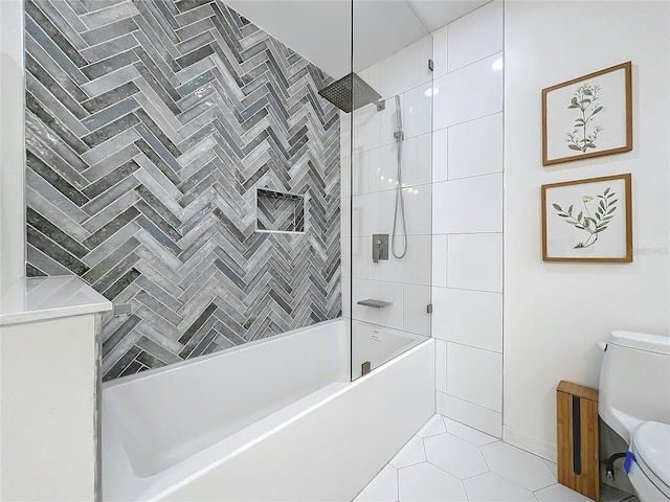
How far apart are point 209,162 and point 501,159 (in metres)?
1.77

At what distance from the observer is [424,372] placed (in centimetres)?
192

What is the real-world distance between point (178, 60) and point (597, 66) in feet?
7.15

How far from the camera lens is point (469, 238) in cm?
190

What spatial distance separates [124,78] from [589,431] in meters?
2.80

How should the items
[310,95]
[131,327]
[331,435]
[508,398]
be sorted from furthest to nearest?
1. [310,95]
2. [508,398]
3. [131,327]
4. [331,435]

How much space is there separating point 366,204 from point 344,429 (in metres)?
1.21

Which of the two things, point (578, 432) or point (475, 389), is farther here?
point (475, 389)

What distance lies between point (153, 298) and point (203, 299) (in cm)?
26

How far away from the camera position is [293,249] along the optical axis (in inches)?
87.4

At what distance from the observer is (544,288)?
160 cm

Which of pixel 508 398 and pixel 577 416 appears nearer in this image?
pixel 577 416

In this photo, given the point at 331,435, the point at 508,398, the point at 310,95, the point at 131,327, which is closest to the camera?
the point at 331,435

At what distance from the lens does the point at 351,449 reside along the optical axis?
132cm

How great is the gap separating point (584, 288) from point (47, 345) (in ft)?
6.75

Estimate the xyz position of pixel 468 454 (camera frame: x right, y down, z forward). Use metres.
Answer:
(0.76, 1.16, 1.63)

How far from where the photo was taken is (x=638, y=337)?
4.08 feet

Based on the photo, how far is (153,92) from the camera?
1480mm

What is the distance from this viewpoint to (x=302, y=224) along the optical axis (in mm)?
2291

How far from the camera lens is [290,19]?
1.90 meters

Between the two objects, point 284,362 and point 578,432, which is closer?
point 578,432

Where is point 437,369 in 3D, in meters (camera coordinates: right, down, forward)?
(0.73, 0.85, 2.04)

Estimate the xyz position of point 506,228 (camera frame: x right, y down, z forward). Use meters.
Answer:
(1.05, -0.14, 1.74)
